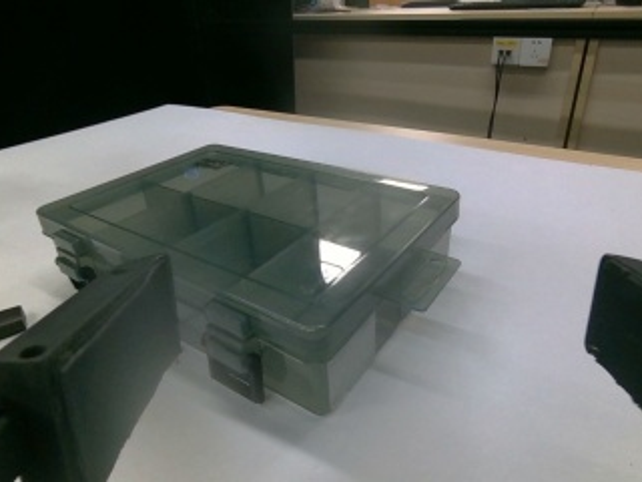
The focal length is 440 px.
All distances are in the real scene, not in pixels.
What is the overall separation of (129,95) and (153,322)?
1233 mm

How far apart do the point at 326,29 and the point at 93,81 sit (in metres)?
0.835

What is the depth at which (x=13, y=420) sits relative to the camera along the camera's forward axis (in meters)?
0.059

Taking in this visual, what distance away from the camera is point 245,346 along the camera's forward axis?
16.1 cm

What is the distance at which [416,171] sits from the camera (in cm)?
38.6

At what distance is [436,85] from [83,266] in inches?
56.80

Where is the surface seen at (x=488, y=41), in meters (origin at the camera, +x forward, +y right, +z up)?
(1.317, 0.518, 0.617)

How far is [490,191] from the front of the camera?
341mm

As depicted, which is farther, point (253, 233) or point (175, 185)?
point (175, 185)

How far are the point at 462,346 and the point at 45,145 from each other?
1.777 ft

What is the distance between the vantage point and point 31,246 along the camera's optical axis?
31.0 centimetres

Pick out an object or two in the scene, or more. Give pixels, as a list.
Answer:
- box [259, 258]

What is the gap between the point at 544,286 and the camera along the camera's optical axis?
23.3cm

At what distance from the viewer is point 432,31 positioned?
1378 mm

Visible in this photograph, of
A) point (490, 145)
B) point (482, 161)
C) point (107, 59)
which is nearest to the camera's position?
point (482, 161)

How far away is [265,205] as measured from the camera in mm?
254

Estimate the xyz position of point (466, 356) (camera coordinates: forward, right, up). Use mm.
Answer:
(192, 65, -52)

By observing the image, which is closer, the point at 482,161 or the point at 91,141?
the point at 482,161
